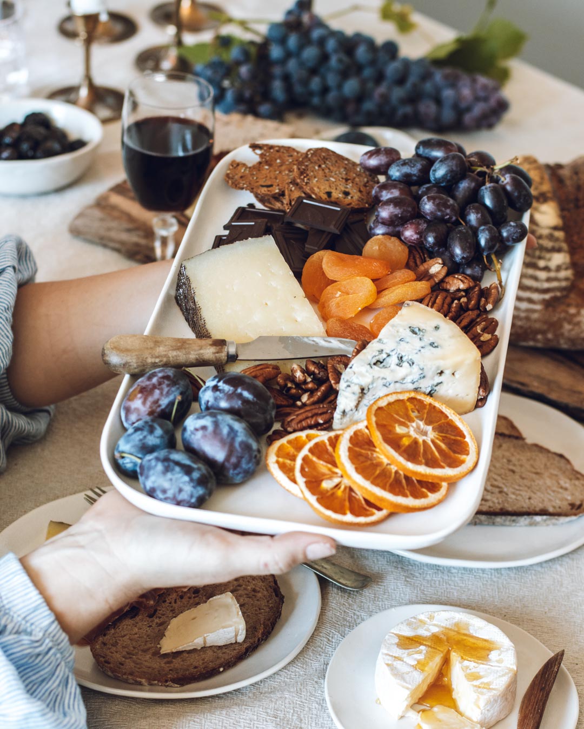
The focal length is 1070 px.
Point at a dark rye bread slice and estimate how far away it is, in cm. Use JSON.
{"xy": [194, 665], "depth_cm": 66.3}
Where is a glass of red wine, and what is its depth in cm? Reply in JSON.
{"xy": [167, 146], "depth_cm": 92.8}
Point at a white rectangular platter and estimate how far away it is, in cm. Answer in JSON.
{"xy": [260, 486], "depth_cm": 62.2}
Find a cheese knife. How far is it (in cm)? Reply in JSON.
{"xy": [211, 351], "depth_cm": 66.7}
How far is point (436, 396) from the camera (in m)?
0.66
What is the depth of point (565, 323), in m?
0.99
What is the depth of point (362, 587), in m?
0.73
